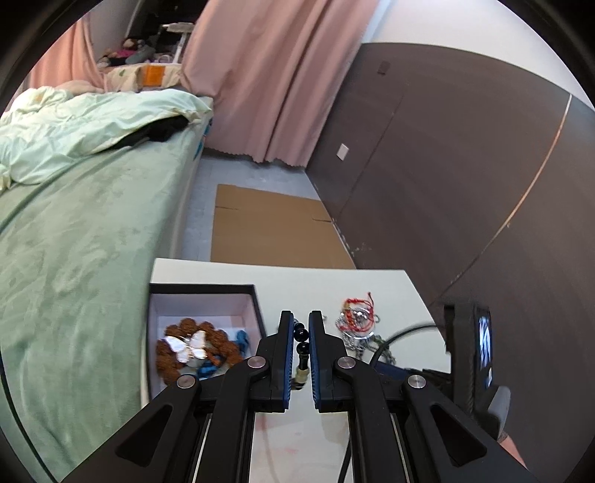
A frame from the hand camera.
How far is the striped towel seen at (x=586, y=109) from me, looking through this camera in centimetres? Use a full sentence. I don't see a striped towel.
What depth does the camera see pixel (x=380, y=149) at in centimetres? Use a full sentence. In this image, the depth of pixel (x=380, y=149) is roughly 95.3 cm.
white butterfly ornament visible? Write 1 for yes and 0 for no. 1
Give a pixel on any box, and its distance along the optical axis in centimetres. (x=203, y=294), 19.5 cm
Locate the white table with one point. (x=324, y=282)
